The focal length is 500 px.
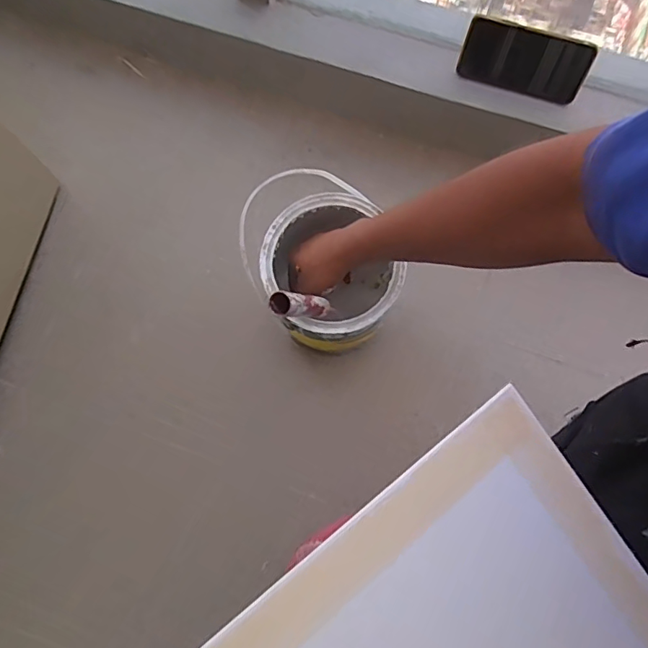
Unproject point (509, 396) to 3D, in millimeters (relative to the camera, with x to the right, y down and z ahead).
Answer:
(94, 37, 255)

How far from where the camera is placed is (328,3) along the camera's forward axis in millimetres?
742

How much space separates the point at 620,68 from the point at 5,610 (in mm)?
1125

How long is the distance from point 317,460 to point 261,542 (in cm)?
13.2

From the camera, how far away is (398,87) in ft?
2.351

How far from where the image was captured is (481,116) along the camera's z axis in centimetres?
71.1

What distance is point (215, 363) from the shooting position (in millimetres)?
749

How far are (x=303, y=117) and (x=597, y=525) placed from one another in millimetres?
720

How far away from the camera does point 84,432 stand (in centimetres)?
73.3

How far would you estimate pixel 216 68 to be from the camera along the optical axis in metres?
0.802

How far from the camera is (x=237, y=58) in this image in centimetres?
76.9

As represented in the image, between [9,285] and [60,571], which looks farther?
[9,285]

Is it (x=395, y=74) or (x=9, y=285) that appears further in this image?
(x=9, y=285)

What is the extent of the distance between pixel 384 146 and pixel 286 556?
0.635 m

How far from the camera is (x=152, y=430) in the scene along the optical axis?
73.5cm

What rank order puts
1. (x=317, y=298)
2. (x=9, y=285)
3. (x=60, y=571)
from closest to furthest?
(x=317, y=298)
(x=60, y=571)
(x=9, y=285)

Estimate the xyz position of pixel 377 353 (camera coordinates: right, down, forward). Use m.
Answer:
(0.080, 0.044, 0.763)

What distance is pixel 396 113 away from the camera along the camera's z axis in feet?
2.532

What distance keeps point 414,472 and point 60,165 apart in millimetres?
760

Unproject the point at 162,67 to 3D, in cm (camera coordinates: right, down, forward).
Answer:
(-26.7, -42.5, 83.7)

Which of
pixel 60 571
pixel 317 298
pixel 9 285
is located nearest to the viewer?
pixel 317 298

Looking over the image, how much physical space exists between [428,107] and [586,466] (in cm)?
57.2

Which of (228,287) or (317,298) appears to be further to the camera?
(228,287)
